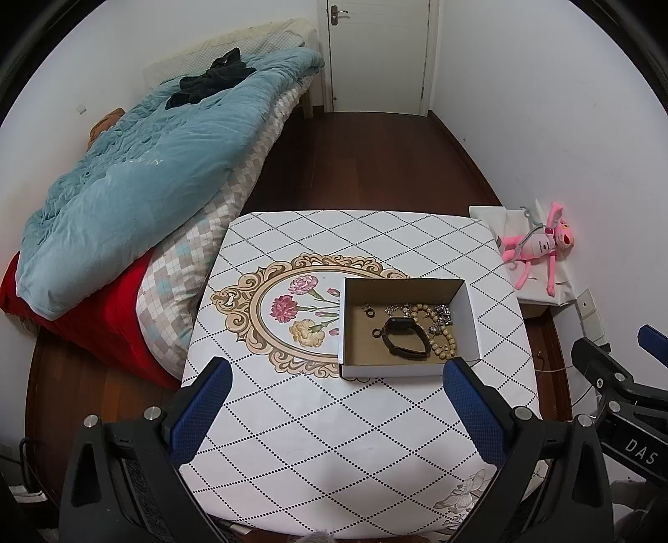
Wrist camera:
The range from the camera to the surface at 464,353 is 31.5 cm.
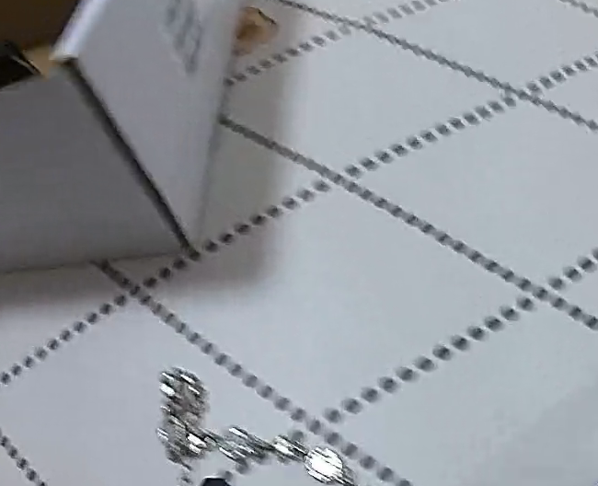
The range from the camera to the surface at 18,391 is 14.4 cm.
